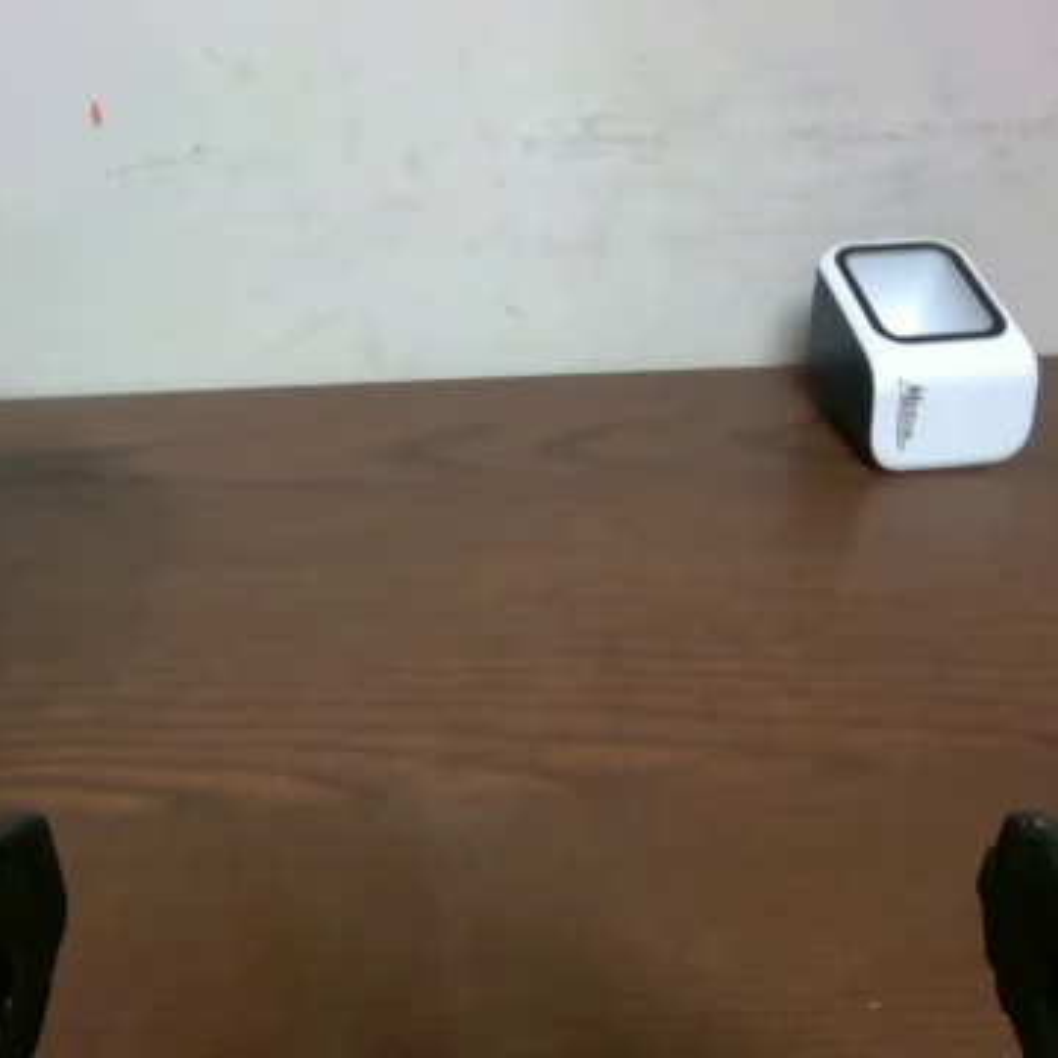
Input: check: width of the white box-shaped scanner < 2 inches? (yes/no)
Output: no
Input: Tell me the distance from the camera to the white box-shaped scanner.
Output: ~18.7 inches
